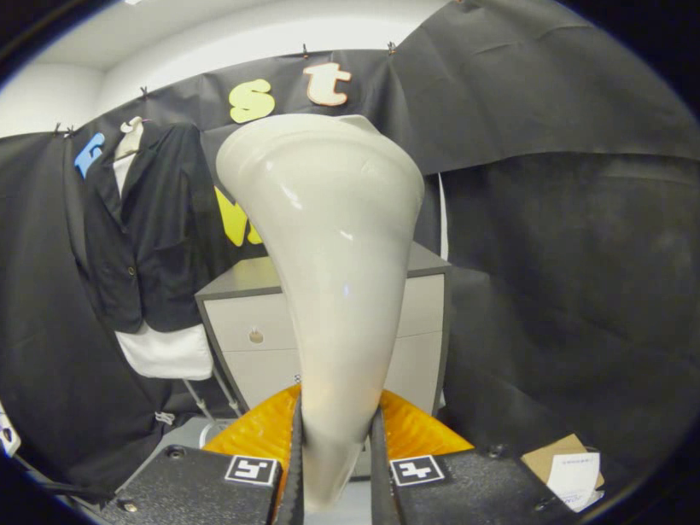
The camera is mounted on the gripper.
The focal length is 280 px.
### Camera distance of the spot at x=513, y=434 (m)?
~0.656 m

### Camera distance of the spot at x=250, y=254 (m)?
~1.010 m

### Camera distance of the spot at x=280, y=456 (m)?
~0.069 m

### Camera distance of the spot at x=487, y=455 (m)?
~0.058 m

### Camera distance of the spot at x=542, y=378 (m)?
~0.591 m

